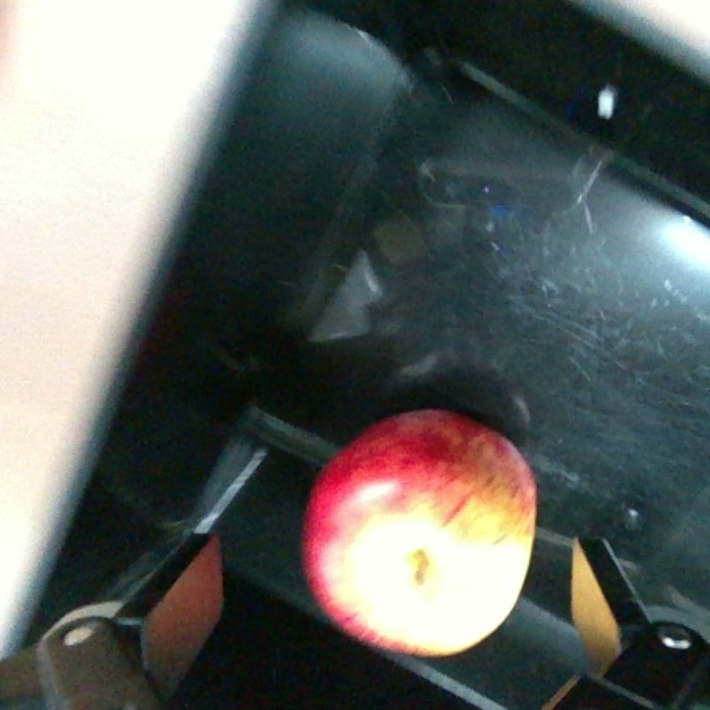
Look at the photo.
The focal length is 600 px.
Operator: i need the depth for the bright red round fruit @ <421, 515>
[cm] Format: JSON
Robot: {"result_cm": 16.9}
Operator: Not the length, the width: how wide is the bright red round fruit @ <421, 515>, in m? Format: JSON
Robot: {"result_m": 0.067}
